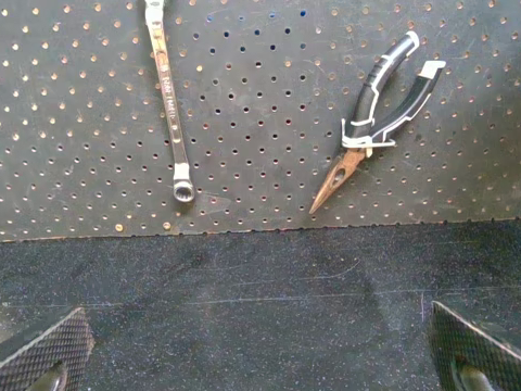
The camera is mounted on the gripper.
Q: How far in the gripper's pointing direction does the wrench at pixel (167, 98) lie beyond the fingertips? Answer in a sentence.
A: The remaining forward travel before the fingers are even with the wrench at pixel (167, 98) is 23.4 centimetres.
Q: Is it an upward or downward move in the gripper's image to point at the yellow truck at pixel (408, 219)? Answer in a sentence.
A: I don't see the yellow truck anywhere in the frame.
